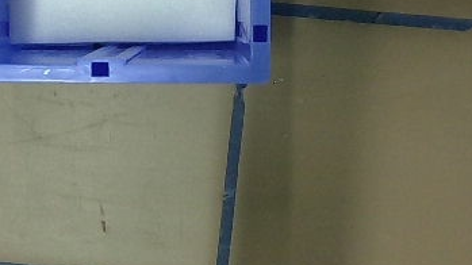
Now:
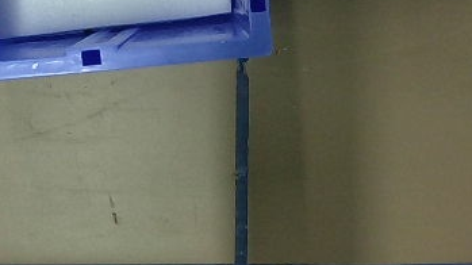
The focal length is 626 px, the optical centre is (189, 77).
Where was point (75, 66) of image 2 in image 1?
[83, 76]
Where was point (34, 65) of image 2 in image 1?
[46, 71]
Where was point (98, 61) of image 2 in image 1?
[105, 73]
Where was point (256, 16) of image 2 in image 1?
[257, 46]
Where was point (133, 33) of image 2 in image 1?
[140, 50]
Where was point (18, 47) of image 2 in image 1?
[30, 53]
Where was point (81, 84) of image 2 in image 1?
[85, 94]
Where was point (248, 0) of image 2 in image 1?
[251, 30]
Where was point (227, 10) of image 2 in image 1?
[231, 37]
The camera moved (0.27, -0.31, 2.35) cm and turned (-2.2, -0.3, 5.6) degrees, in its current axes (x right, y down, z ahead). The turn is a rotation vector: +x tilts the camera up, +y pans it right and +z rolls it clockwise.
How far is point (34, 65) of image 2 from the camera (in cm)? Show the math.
In image 1: (46, 71)
Lens distortion: small
Corrected for the turn = (46, 71) rotated by (2.2, 0.3, -5.6) degrees = (48, 61)
Shift in x = 48 - 34 = 14 px
Pixels from centre = 48 - 189 = -141 px
Depth = (focal length × move right - pixels from centre × move ahead) / shift = (626 × 0.27 - (-141) × 2.35) / 14 = (169.02 - (-331.35)) / 14 = 500.37 / 14 = 35.7 cm
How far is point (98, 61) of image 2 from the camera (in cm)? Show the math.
In image 1: (105, 73)
Lens distortion: small
Corrected for the turn = (105, 73) rotated by (2.2, 0.3, -5.6) degrees = (107, 57)
Shift in x = 107 - 98 = 9 px, too small to triangulate
Depth ≈ 35.7 cm
